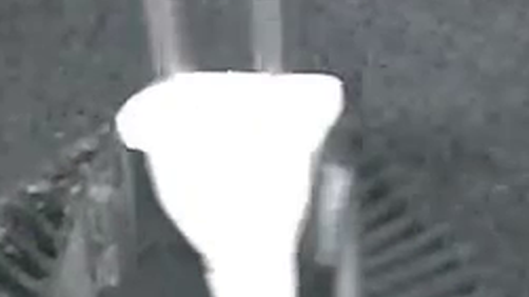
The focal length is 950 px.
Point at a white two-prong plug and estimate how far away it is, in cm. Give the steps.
Location: (230, 140)
Opposite edges: (128, 147), (312, 182)
Apparent size = sqrt((312 - 128)^2 + (182 - 147)^2) = 187 px
Physical size ≈ 2.4 cm
Distance = focal length * physical size / apparent size = 950 * 2.4 / 187 = 12.2 cm
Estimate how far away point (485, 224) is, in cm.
13.2
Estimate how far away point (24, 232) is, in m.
0.106
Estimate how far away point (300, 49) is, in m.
0.124
